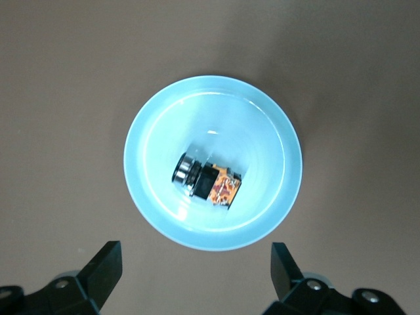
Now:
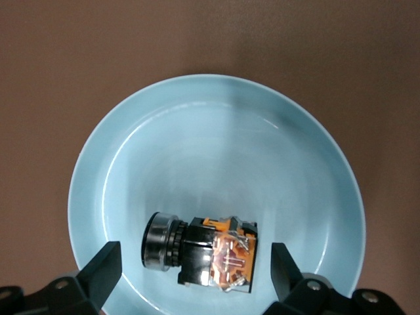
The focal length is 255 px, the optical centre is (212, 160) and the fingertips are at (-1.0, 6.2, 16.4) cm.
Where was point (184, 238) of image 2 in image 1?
[199, 172]
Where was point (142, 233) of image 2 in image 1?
[176, 163]
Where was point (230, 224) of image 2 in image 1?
[226, 170]
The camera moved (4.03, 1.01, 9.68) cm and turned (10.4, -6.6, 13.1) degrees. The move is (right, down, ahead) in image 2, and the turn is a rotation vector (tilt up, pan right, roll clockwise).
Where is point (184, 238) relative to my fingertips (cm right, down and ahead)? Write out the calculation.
Match in image 1: (199, 172)
Lens distortion: small
With the camera's turn undone = (199, 172) rotated by (-10.4, 6.6, -13.1) degrees = (237, 218)
Disparity in x = 237 - 184 = 53 px
Pixels from centre = 237 - 212 = 25 px
Depth = (focal length * move right - pixels from centre * move ahead) / disparity = (255 * 4.03 - 25 * 9.68) / 53 = (1027.65 - 242) / 53 = 785.65 / 53 = 14.8 cm
Right of the camera = (x - centre x) * depth / focal length = (184 - 212) * 14.8 / 255 = -1.6 cm
Down from the camera = (y - centre y) * depth / focal length = (238 - 160) * 14.8 / 255 = 4.5 cm
Offset = (right, down, depth) - fingertips = (-1.6, 4.5, 14.8) - (-1.0, 6.2, 16.4) = (-0.6, -1.7, -1.6) cm
Between the fingers? maybe
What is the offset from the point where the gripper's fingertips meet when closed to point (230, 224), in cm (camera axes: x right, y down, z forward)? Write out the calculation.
Match in image 1: (226, 170)
Lens distortion: small
With the camera's turn undone = (226, 170) rotated by (-10.4, 6.6, -13.1) degrees = (264, 210)
Disparity in x = 264 - 230 = 34 px
Pixels from centre = 264 - 212 = 52 px
Depth = (focal length * move right - pixels from centre * move ahead) / disparity = (255 * 4.03 - 52 * 9.68) / 34 = (1027.65 - 503.36) / 34 = 524.29 / 34 = 15.4 cm
Right of the camera = (x - centre x) * depth / focal length = (230 - 212) * 15.4 / 255 = 1.1 cm
Down from the camera = (y - centre y) * depth / focal length = (224 - 160) * 15.4 / 255 = 3.9 cm
Offset = (right, down, depth) - fingertips = (1.1, 3.9, 15.4) - (-1.0, 6.2, 16.4) = (2.1, -2.3, -1.0) cm
Between the fingers? no
